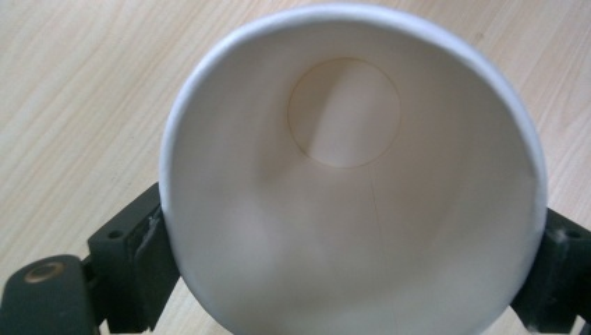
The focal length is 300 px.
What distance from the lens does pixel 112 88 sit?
198mm

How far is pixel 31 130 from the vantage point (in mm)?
195

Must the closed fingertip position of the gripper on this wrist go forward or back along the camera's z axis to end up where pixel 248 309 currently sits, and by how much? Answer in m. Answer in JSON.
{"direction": "back", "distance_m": 0.029}

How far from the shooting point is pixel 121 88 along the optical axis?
0.649 ft

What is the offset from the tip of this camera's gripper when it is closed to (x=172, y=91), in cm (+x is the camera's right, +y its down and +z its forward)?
(-9.1, -5.6, 8.6)

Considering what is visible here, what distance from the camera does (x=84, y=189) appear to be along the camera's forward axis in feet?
0.63

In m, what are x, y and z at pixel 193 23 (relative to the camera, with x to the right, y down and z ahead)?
(-0.068, -0.097, 0.202)

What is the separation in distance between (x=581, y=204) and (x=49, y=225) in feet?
1.13

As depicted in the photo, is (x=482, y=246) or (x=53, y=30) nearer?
(x=482, y=246)

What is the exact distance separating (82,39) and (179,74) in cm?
6.9

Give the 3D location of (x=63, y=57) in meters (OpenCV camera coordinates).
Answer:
(-0.153, -0.072, 0.199)

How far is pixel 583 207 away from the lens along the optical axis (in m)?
0.20

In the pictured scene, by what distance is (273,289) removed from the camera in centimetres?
9.1

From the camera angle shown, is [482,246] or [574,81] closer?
[482,246]

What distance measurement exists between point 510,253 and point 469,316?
1.9cm

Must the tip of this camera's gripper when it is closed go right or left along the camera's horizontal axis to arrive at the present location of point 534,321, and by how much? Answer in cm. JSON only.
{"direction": "right", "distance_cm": 4.2}

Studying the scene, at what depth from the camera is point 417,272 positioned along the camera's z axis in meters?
0.09

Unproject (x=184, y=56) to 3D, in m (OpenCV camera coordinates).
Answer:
(-0.073, -0.073, 0.200)

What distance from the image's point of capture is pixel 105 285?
6.1 centimetres

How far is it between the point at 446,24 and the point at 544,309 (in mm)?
198

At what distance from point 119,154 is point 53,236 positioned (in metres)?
0.07

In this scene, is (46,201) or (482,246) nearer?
(482,246)

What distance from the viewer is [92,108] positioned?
197mm

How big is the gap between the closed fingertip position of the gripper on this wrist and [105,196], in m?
0.16

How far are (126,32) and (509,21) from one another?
0.26m
